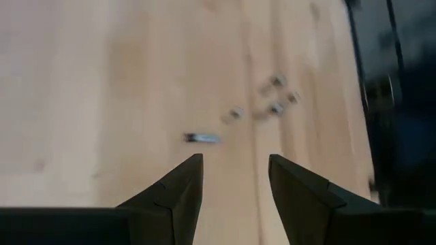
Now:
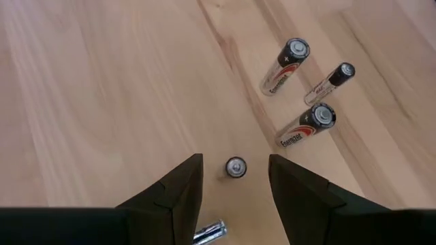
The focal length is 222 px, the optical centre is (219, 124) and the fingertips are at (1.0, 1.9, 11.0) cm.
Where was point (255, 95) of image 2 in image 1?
[252, 92]
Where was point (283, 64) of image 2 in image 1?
[273, 82]
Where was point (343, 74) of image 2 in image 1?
[294, 97]
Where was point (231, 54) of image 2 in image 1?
[250, 67]
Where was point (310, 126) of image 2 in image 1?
[272, 111]
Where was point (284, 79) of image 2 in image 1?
[270, 89]
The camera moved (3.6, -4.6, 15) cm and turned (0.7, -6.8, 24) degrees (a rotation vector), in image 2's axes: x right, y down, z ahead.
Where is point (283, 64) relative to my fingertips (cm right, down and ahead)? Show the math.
Same point in image 1: (273, 82)
Lens distortion: small
With the camera's turn undone = (273, 82) rotated by (-0.7, 6.8, -24) degrees = (279, 59)
Disparity in y = 59 - 64 = -5 px, too small to triangulate
Depth by eye: about 12.9 cm
Right of the camera = (x - centre x) * depth / focal length = (283 - 219) * 12.9 / 222 = 3.7 cm
Down from the camera = (y - centre y) * depth / focal length = (64 - 124) * 12.9 / 222 = -3.5 cm
Offset = (right, down, depth) - fingertips = (3.7, -3.5, 12.9) - (1.0, 1.9, 11.0) = (2.7, -5.4, 1.9) cm
Between the fingers? no
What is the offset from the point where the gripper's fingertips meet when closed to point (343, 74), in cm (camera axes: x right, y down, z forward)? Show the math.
Same point in image 1: (294, 97)
Lens distortion: small
With the camera's turn undone = (294, 97) rotated by (-0.7, 6.8, -24) degrees = (306, 64)
Disparity in x = 306 - 343 = -37 px
Pixels from centre = 306 - 219 = 87 px
Depth = (focal length * move right - pixels from centre * move ahead) / disparity = (222 * 3.6 - 87 * 15) / (-37) = (799.2 - 1305) / (-37) = -505.8 / (-37) = 13.7 cm
Right of the camera = (x - centre x) * depth / focal length = (343 - 219) * 13.7 / 222 = 7.7 cm
Down from the camera = (y - centre y) * depth / focal length = (74 - 124) * 13.7 / 222 = -3.1 cm
Offset = (right, down, depth) - fingertips = (7.7, -3.1, 13.7) - (1.0, 1.9, 11.0) = (6.7, -5.0, 2.7) cm
Between the fingers? no
